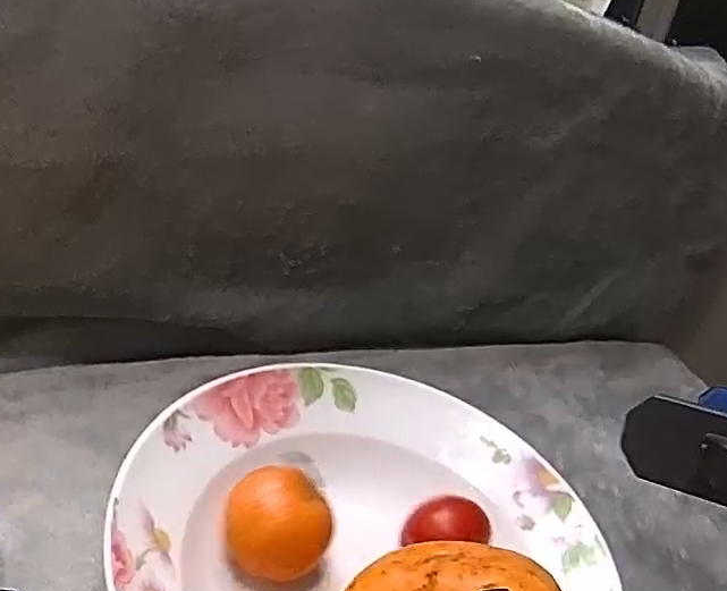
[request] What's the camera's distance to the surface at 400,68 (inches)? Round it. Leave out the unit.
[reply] 11
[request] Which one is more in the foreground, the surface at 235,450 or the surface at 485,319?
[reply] surface at 235,450
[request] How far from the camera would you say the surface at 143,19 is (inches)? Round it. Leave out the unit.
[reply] 9
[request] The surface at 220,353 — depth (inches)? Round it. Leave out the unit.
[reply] 13
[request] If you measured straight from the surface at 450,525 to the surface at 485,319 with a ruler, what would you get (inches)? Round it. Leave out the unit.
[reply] 7
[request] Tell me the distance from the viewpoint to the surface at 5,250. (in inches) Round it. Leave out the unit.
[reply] 9
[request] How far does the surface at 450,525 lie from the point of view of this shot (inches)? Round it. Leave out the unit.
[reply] 9
